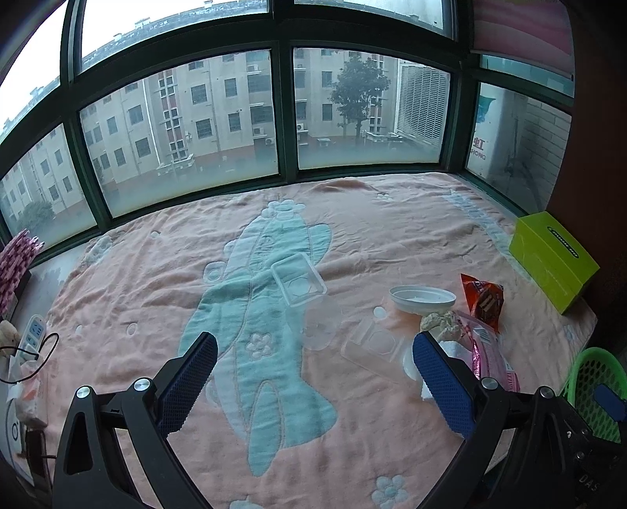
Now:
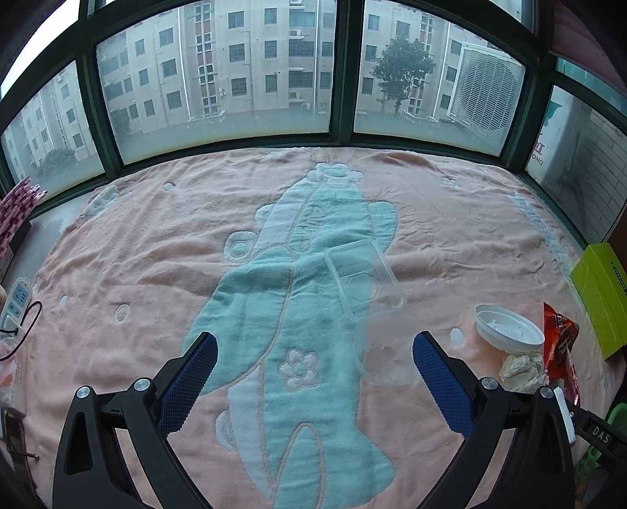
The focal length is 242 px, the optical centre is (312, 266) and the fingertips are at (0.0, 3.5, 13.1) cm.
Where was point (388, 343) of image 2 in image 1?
[321, 321]
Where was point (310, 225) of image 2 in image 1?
[264, 251]
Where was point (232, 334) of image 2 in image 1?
[213, 329]
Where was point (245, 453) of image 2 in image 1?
[226, 407]
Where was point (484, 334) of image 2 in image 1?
[397, 305]
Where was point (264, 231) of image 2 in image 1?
[230, 260]
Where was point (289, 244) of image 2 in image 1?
[249, 266]
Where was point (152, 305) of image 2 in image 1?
[154, 319]
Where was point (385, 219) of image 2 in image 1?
[321, 237]
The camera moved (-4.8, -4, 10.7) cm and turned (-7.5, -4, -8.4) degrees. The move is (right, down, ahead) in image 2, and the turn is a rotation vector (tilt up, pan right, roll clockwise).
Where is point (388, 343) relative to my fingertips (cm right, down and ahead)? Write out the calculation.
In image 1: (321, 321)
Lens distortion: too large to triangulate
Depth by eye ≈ 21.9 cm
Right of the camera ≈ 7.4 cm
Down from the camera ≈ 7.5 cm
Offset = (right, down, depth) − fingertips = (7.4, 7.5, 21.9) − (0.0, 3.5, 13.1) = (7.4, 4.0, 8.8) cm
Would the fingertips close on that exact spot? no
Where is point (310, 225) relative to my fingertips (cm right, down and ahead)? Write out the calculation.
In image 1: (264, 251)
Lens distortion: too large to triangulate
Depth by eye ≈ 32.8 cm
Right of the camera = (x − centre x) × depth / focal length = (310 − 312) × 32.8 / 242 = -0.3 cm
Down from the camera = (y − centre y) × depth / focal length = (225 − 266) × 32.8 / 242 = -5.6 cm
Offset = (right, down, depth) − fingertips = (-0.3, -5.6, 32.8) − (0.0, 3.5, 13.1) = (-0.3, -9.1, 19.7) cm
Would the fingertips close on that exact spot? no
